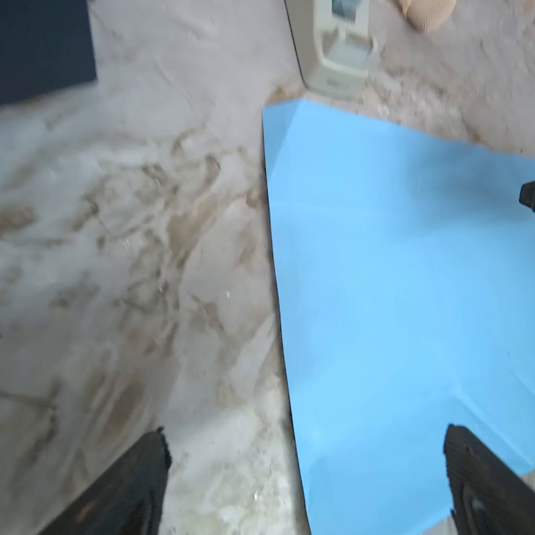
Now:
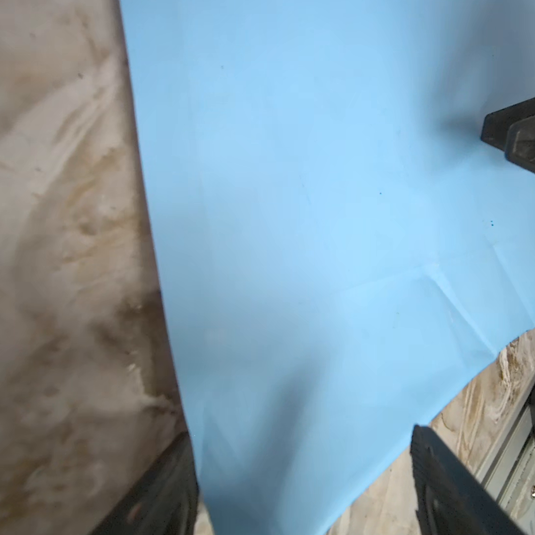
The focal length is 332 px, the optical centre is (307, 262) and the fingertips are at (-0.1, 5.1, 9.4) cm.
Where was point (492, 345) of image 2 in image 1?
[527, 456]
